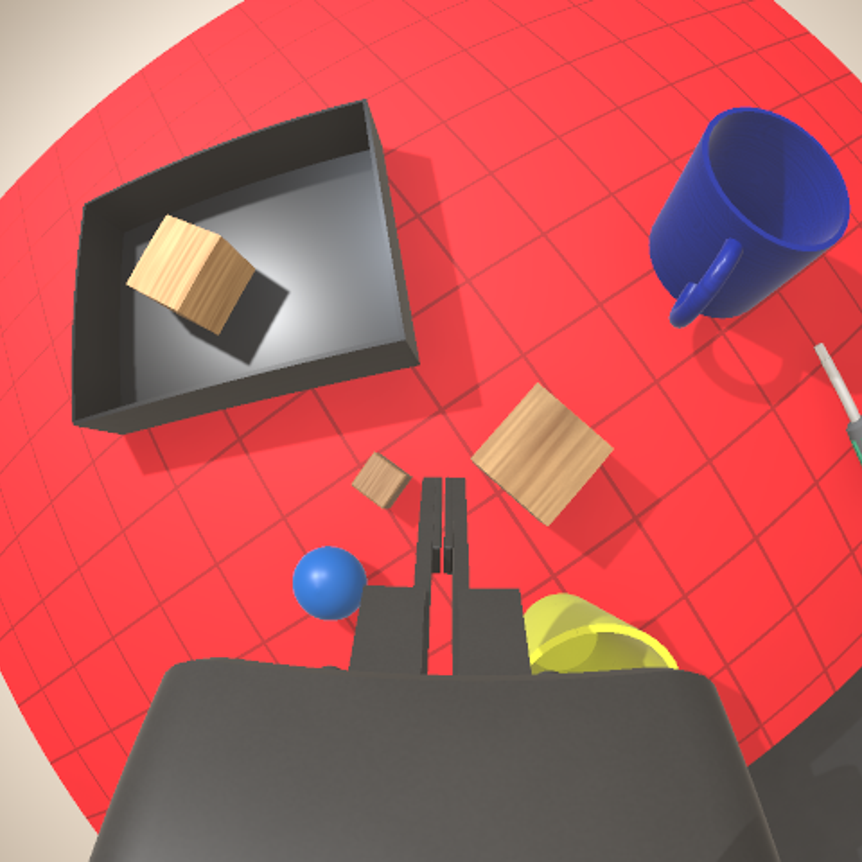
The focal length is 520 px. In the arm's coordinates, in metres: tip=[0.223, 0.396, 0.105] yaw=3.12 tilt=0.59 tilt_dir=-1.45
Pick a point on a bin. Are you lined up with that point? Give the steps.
Bin: at (290, 297)
Going straight down, the gripper lands at: (464, 490)
Error right in the picture ≈ -0.108 m
Error up in the picture ≈ 0.114 m
Picture right, in the arm's axes = (cos(yaw), sin(yaw)) = (cos(3.12), sin(3.12)) = (-1.000, 0.022)
Picture up, in the arm's axes = (-sin(yaw), cos(yaw)) = (-0.022, -1.000)
Move = error right × picture right + error up × picture up = -0.108 × (-1.000, 0.022) + 0.114 × (-0.022, -1.000) = (0.105, -0.116) m
Goal = tip + move = (0.223, 0.396) + (0.105, -0.116) = (0.328, 0.280) m
Distance to move = √(0.105² + (-0.116)²) = 0.156 m
Lined up (within 0.02 m)? 0.156 ≥ 0.02, so no
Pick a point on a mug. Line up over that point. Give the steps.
Mug: at (767, 193)
Going straight down, the gripper lands at: (464, 490)
Error right in the picture ≈ 0.179 m
Error up in the picture ≈ 0.171 m
Picture right, in the arm's axes = (cos(yaw), sin(yaw)) = (cos(3.12), sin(3.12)) = (-1.000, 0.022)
Picture up, in the arm's axes = (-sin(yaw), cos(yaw)) = (-0.022, -1.000)
Move = error right × picture right + error up × picture up = 0.179 × (-1.000, 0.022) + 0.171 × (-0.022, -1.000) = (-0.183, -0.167) m
Goal = tip + move = (0.223, 0.396) + (-0.183, -0.167) = (0.040, 0.229) m
Distance to move = √((-0.183)² + (-0.167)²) = 0.248 m
Already lined up (within 0.02 m)? 0.248 ≥ 0.02, so no
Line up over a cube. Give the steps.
Cube: at (541, 455)
Going straight down, the gripper lands at: (464, 490)
Error right in the picture ≈ 0.037 m
Error up in the picture ≈ 0.017 m
Picture right, in the arm's axes = (cos(yaw), sin(yaw)) = (cos(3.12), sin(3.12)) = (-1.000, 0.022)
Picture up, in the arm's axes = (-sin(yaw), cos(yaw)) = (-0.022, -1.000)
Move = error right × picture right + error up × picture up = 0.037 × (-1.000, 0.022) + 0.017 × (-0.022, -1.000) = (-0.037, -0.016) m
Goal = tip + move = (0.223, 0.396) + (-0.037, -0.016) = (0.186, 0.380) m
Distance to move = √((-0.037)² + (-0.016)²) = 0.040 m
Already lined up (within 0.02 m)? 0.040 ≥ 0.02, so no
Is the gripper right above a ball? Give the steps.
Ball: at (329, 582)
Going straight down, the gripper lands at: (464, 490)
Error right in the picture ≈ -0.063 m
Error up in the picture ≈ -0.047 m
Picture right, in the arm's axes = (cos(yaw), sin(yaw)) = (cos(3.12), sin(3.12)) = (-1.000, 0.022)
Picture up, in the arm's axes = (-sin(yaw), cos(yaw)) = (-0.022, -1.000)
Move = error right × picture right + error up × picture up = -0.063 × (-1.000, 0.022) + (-0.047) × (-0.022, -1.000) = (0.064, 0.046) m
Goal = tip + move = (0.223, 0.396) + (0.064, 0.046) = (0.287, 0.442) m
Distance to move = √(0.064² + 0.046²) = 0.079 m
Lined up (within 0.02 m)? 0.079 ≥ 0.02, so no
